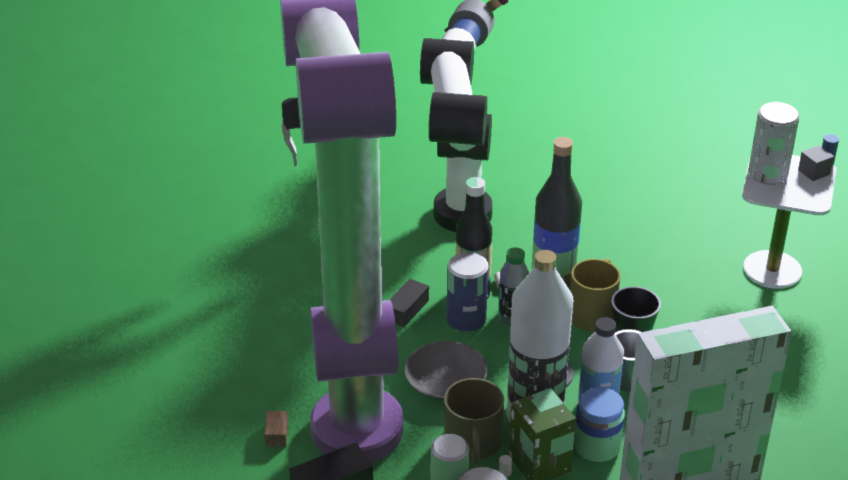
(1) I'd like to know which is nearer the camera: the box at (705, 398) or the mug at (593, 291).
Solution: The box.
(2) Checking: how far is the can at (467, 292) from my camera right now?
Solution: 2.34 meters.
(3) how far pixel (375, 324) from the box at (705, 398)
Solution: 0.47 meters.
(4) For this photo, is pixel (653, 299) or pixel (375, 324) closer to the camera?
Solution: Pixel (375, 324).
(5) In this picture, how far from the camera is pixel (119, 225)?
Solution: 2.62 meters.
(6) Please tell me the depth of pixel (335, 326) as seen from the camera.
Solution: 2.04 meters.
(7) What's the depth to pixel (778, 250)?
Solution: 2.48 meters.
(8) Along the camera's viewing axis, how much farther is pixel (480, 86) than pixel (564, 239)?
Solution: 0.61 meters.
